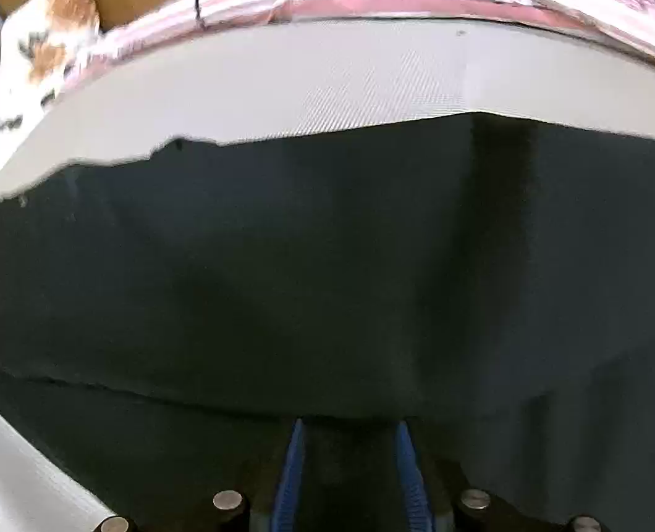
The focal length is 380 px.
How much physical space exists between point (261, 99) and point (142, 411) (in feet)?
0.826

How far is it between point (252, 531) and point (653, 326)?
7.37 inches

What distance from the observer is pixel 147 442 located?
6.16 inches

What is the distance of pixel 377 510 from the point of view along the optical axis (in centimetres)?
12.1

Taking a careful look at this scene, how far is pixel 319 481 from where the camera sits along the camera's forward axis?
13.1 cm

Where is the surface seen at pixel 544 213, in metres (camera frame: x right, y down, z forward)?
(0.110, -0.031, 0.174)

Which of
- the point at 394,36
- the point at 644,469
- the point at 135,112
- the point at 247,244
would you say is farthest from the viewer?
the point at 135,112

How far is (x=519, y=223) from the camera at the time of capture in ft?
0.567

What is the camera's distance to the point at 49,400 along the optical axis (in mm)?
182

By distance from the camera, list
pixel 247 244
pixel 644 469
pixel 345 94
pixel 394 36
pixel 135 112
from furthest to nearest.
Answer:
pixel 135 112
pixel 394 36
pixel 345 94
pixel 247 244
pixel 644 469

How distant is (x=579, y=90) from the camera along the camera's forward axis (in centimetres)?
23.8

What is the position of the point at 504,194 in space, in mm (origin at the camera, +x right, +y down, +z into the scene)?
(92, -41, 184)

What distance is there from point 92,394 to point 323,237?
155mm

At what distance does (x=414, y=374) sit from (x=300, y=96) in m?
0.236

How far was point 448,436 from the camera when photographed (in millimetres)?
131

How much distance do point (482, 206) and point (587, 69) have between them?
229mm

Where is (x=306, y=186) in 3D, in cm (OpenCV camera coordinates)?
(-1.2, -4.5, 21.4)

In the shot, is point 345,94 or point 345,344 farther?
point 345,94

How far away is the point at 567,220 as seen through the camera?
17.0 centimetres

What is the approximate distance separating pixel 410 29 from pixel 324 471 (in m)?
0.383

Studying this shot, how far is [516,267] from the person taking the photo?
6.31 inches

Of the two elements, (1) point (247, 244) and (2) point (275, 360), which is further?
(1) point (247, 244)

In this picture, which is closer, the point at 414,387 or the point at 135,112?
the point at 414,387
